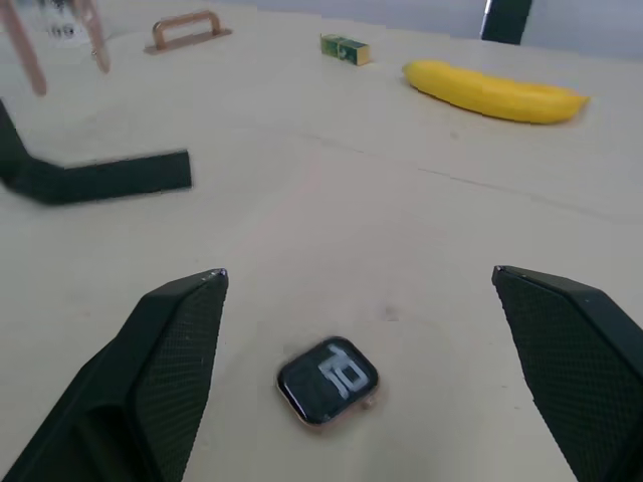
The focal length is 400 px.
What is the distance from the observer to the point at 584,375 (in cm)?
6.8

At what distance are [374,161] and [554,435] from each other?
0.270 meters

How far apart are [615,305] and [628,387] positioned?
1.6cm

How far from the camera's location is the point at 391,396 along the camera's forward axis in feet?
0.561

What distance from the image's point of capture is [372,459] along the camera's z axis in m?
0.151

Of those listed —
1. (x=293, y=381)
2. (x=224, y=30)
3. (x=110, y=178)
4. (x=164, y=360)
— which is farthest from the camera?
(x=224, y=30)

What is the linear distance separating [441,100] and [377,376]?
33.9cm

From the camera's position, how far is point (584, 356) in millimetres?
68

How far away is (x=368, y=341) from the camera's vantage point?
7.63 inches

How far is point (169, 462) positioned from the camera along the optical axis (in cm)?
6.6

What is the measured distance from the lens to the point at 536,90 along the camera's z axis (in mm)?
367

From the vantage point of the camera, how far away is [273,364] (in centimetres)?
18.4

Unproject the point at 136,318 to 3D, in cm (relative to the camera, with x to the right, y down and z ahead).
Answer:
(-3.2, 1.4, 6.9)

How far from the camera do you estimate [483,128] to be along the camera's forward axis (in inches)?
14.77

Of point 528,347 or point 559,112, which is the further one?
point 559,112

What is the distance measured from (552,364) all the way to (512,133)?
34.4 cm

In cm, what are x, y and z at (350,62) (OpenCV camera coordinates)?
(3.7, -22.5, 50.2)

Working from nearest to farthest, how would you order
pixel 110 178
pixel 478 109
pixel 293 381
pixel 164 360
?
pixel 164 360 → pixel 293 381 → pixel 110 178 → pixel 478 109

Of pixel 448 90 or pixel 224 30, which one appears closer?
pixel 448 90

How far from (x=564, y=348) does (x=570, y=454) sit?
0.019 m

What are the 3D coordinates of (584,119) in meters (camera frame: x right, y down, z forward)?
(0.265, -0.120, 0.393)

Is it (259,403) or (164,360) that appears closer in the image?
(164,360)

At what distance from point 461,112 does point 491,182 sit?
0.125 m
